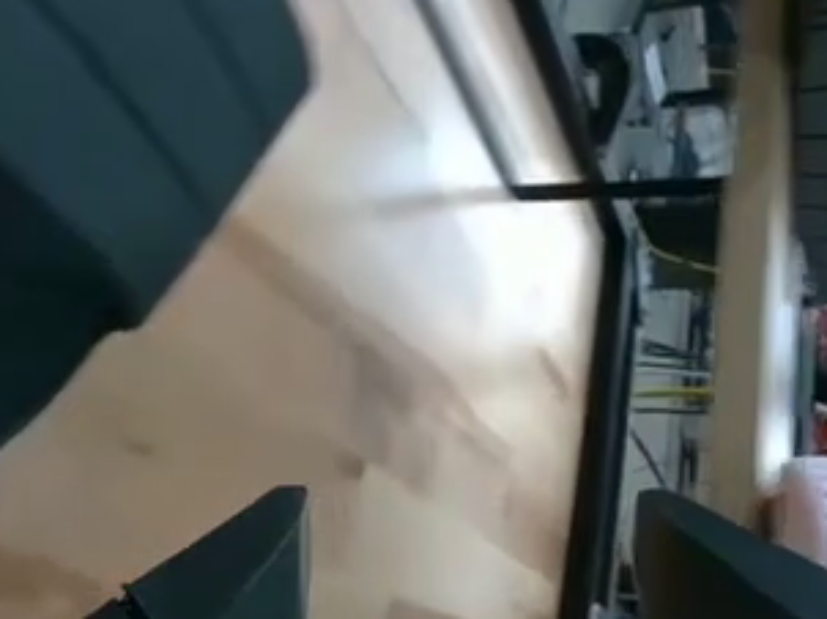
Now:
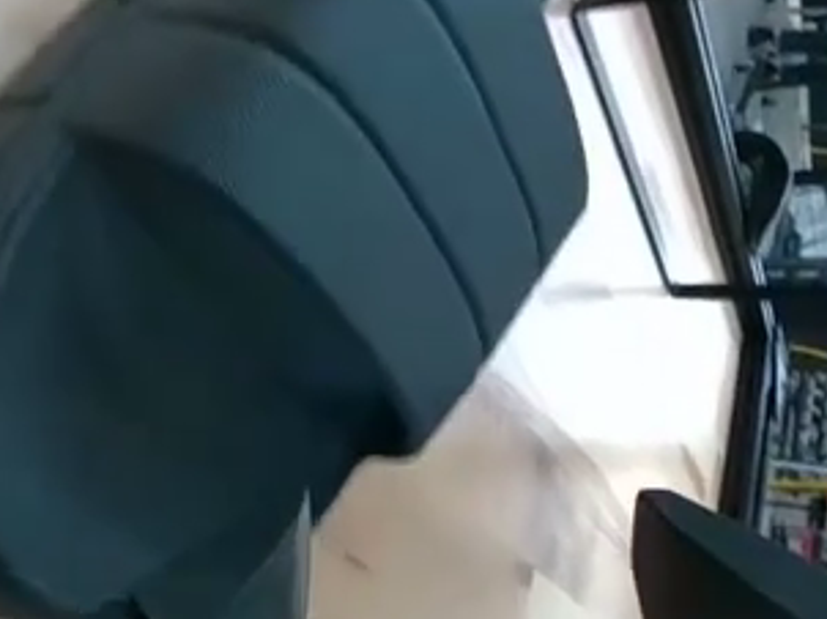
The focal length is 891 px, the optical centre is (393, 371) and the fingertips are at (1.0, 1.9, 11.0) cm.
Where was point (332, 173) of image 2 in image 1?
out of view
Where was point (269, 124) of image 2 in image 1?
out of view
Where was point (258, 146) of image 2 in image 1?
out of view
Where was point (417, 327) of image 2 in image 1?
[123, 202]
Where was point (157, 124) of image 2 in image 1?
out of view
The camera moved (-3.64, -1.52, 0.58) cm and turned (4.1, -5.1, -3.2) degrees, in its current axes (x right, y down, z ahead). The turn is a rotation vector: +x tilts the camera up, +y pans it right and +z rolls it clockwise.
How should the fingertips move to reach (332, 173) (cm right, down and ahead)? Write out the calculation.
Match in image 1: out of view, so can't triangulate
Estimated depth ≈ 12.7 cm
Right of the camera = (x − centre x) × depth / focal length = (332 − 393) × 12.7 / 891 = -0.9 cm
Down from the camera = (y − centre y) × depth / focal length = (173 − 371) × 12.7 / 891 = -2.8 cm
From the fingertips = (right, down, depth) − fingertips = (-0.9, -2.8, 12.7) − (1.0, 1.9, 11.0) = (-1.9, -4.7, 1.7) cm
Is that point where the fingertips would close? no
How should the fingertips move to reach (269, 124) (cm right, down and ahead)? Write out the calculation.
Match in image 1: out of view, so can't triangulate
Estimated depth ≈ 12.1 cm
Right of the camera = (x − centre x) × depth / focal length = (269 − 393) × 12.1 / 891 = -1.7 cm
Down from the camera = (y − centre y) × depth / focal length = (124 − 371) × 12.1 / 891 = -3.4 cm
From the fingertips = (right, down, depth) − fingertips = (-1.7, -3.4, 12.1) − (1.0, 1.9, 11.0) = (-2.7, -5.3, 1.1) cm
Is that point where the fingertips would close? no
